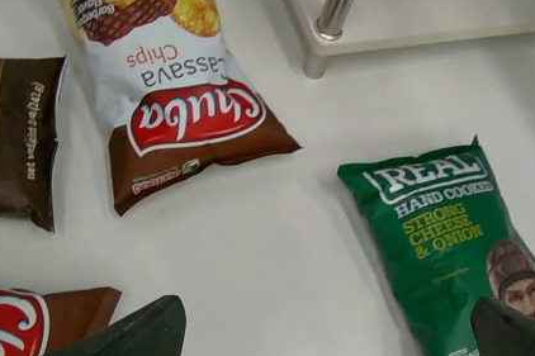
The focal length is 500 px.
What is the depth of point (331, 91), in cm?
56.1
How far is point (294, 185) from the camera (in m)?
0.505
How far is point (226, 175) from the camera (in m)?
0.487
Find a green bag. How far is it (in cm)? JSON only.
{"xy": [434, 210], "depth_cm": 46.4}
